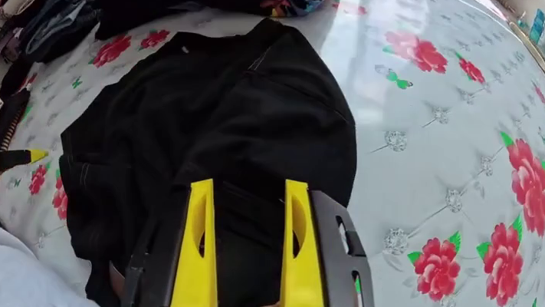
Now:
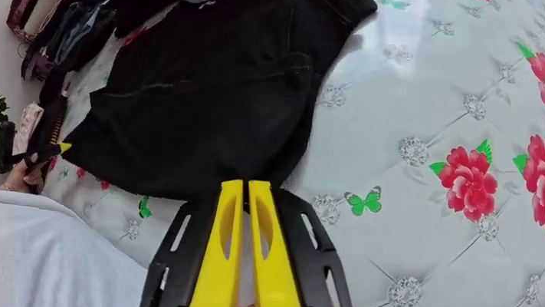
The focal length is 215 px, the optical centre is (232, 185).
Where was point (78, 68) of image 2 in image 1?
[47, 61]
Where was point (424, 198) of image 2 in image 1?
[398, 283]
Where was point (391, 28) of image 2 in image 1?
[393, 110]
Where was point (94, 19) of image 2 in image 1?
[77, 13]
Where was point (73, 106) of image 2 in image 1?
[36, 104]
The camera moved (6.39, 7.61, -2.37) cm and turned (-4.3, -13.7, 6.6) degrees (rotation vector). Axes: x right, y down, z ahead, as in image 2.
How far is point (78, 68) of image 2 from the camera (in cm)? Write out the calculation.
Match in image 1: (47, 61)
Lens distortion: too large to triangulate
Depth ~ 95.6 cm
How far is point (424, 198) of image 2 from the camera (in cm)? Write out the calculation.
Match in image 1: (398, 283)
Lens distortion: too large to triangulate
Depth ~ 20.1 cm
